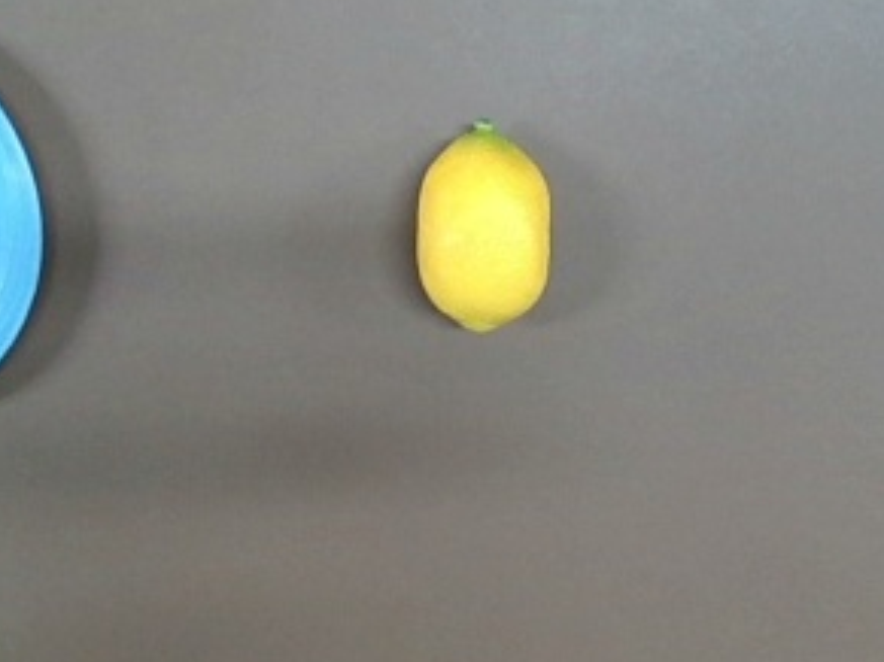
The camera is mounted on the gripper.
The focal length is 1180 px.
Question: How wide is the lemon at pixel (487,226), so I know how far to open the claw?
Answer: 6.2 centimetres.

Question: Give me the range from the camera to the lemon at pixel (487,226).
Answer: 51.6 centimetres.

